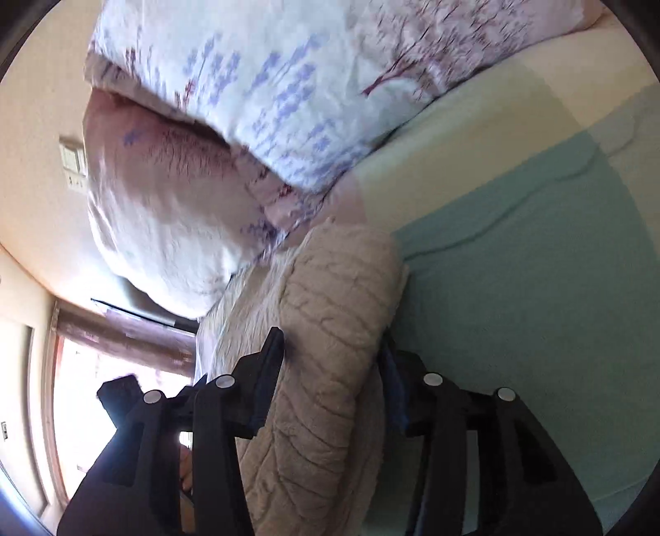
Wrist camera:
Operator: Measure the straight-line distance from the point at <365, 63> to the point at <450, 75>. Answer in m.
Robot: About 0.058m apart.
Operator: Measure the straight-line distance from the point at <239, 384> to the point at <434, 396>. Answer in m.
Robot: About 0.066m apart.
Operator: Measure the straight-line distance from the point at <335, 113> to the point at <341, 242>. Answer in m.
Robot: About 0.105m apart.
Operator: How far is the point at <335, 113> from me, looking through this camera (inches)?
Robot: 6.4in or so.
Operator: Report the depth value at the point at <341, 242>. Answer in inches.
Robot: The point at <341, 242> sits about 5.2in away.
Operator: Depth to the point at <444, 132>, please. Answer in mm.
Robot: About 135mm from the camera.
